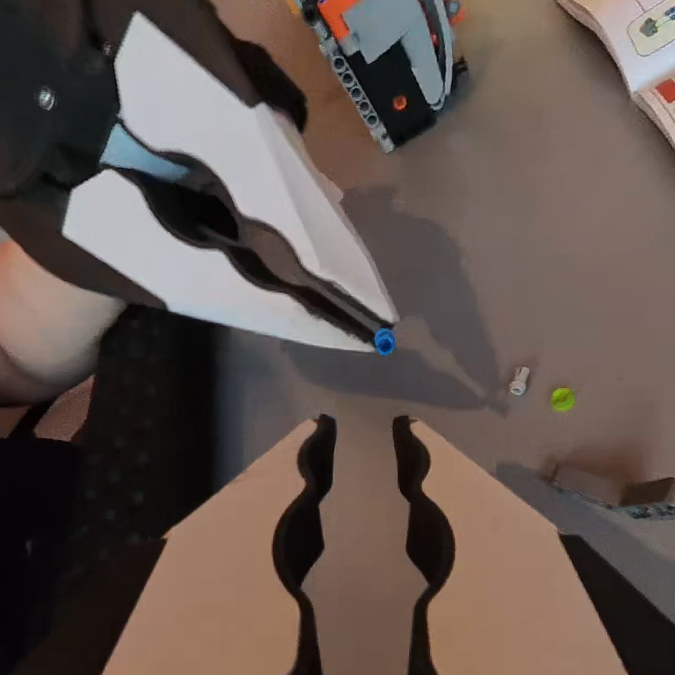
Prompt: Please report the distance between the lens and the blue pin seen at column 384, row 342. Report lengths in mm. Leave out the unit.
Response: 164

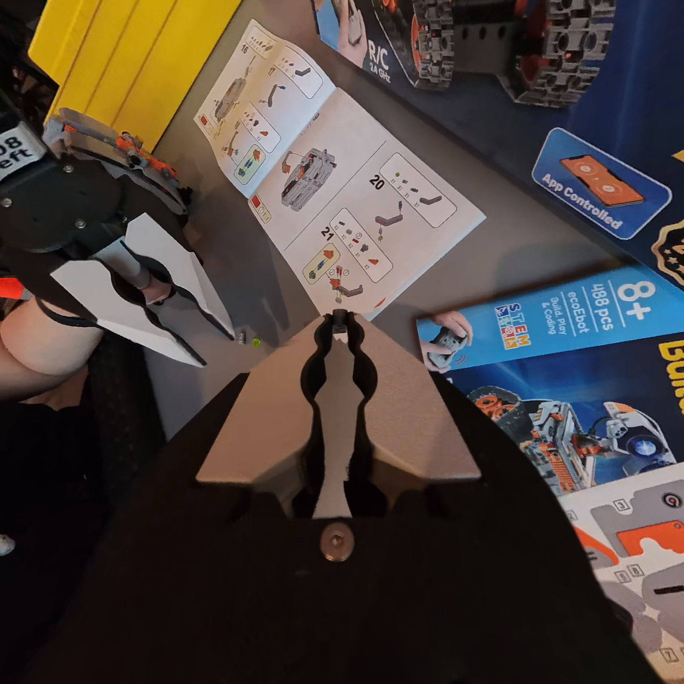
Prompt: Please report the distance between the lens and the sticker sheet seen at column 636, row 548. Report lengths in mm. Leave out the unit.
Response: 128

